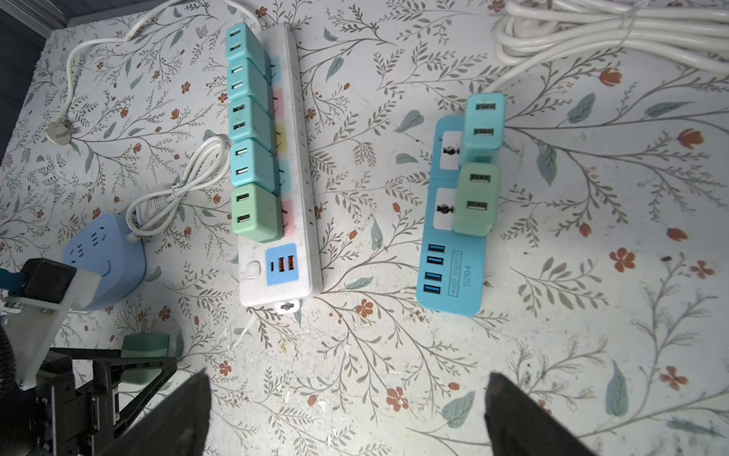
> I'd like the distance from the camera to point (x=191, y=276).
Approximately 32.7 centimeters.
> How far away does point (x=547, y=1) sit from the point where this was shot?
Approximately 25.4 centimeters.
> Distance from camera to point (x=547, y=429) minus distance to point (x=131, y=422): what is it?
Approximately -17.0 centimeters.
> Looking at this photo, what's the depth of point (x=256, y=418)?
Approximately 27.4 centimeters.
